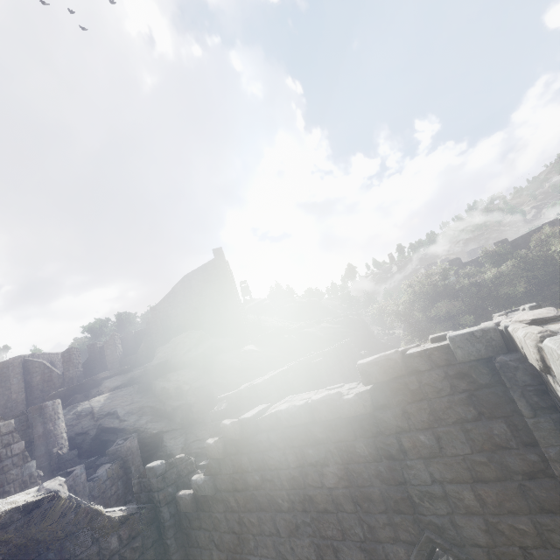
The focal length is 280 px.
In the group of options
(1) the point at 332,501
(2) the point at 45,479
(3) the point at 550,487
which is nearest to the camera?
(3) the point at 550,487

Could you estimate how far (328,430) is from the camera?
536 centimetres

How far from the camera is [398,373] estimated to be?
461cm

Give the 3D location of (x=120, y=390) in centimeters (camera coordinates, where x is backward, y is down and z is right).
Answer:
(-2588, 1023, -1476)

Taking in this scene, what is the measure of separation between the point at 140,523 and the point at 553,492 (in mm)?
8603

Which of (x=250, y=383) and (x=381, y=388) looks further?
(x=250, y=383)

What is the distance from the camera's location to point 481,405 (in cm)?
411

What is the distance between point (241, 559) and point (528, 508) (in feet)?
19.4

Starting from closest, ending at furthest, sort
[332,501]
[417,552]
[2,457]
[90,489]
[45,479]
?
[417,552], [332,501], [2,457], [90,489], [45,479]

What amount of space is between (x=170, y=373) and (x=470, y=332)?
85.9 ft

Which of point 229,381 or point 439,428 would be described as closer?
point 439,428

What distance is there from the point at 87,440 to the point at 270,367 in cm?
1534

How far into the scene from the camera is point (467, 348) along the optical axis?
4.06 metres

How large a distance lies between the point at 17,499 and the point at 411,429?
7976mm

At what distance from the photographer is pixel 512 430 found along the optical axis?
3.93 m

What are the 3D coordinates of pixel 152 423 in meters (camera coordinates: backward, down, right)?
(-22.17, 11.33, -10.08)

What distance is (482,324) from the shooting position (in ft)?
14.7

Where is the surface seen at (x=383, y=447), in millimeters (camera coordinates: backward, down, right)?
(-4832, 2892, 1789)

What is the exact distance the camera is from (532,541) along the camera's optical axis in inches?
150

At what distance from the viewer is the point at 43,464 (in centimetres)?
1791

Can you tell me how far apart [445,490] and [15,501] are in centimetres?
816

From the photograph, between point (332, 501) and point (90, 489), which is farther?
point (90, 489)

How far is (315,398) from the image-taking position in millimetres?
5477
